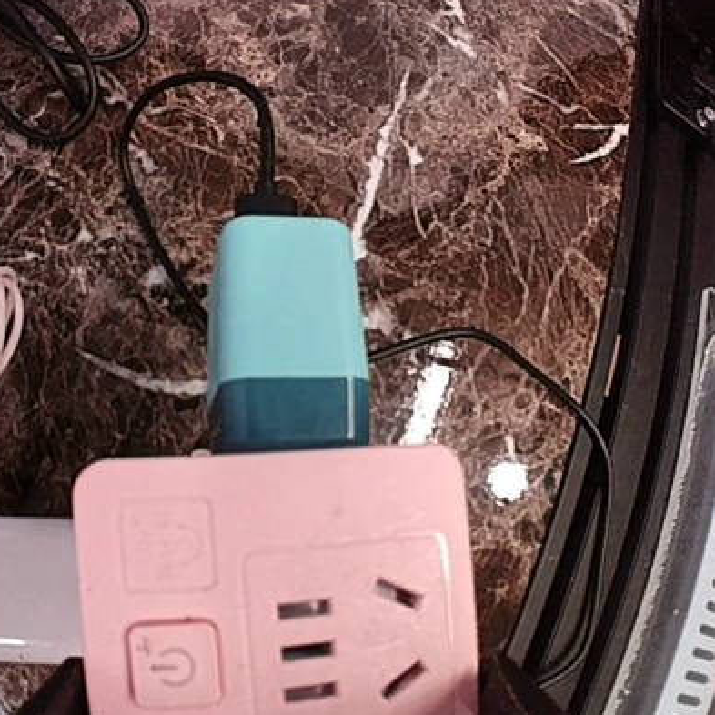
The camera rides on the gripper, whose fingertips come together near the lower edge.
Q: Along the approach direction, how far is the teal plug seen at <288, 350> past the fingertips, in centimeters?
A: About 3 centimeters.
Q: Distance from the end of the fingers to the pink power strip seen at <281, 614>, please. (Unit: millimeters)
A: About 24 millimeters.
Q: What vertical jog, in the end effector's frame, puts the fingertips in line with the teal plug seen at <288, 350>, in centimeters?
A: Up 5 centimeters.
